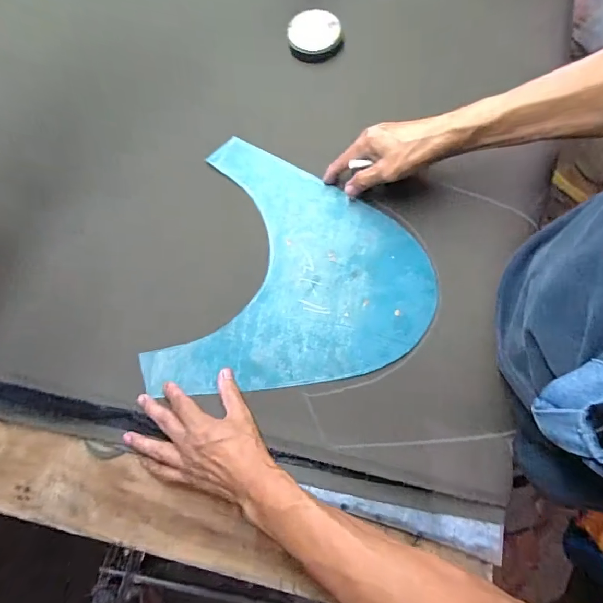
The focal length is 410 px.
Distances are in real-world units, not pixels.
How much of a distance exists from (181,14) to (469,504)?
0.816 meters

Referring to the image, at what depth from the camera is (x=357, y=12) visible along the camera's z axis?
64.3cm

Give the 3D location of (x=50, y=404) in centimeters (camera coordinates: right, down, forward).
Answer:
(-28.2, 11.6, 46.5)

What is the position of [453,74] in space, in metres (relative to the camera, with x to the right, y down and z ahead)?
(0.280, -0.418, 0.744)

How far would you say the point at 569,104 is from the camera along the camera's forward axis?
0.373 metres

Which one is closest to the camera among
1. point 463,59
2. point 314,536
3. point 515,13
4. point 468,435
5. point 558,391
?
point 558,391

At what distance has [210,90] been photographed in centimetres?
77.7

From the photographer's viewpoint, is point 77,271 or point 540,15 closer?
point 77,271

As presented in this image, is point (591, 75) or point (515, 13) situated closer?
point (591, 75)

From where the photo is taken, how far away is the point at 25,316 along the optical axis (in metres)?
0.468

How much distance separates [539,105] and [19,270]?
57.2 cm

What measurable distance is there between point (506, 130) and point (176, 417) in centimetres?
44.7

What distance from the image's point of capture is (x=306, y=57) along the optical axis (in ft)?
1.932

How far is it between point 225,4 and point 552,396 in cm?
72.8

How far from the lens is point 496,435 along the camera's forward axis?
426mm

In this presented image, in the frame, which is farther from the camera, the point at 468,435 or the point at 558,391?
the point at 468,435

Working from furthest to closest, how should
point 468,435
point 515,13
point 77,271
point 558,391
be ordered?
point 515,13 → point 77,271 → point 468,435 → point 558,391

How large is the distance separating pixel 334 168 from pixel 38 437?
0.472 meters

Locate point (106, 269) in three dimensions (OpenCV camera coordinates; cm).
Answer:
(-24.4, -4.0, 51.4)

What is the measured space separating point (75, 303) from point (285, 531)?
0.353m

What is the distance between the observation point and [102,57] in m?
0.720

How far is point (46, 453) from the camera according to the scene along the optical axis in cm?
46.7

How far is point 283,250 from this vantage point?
1.662ft
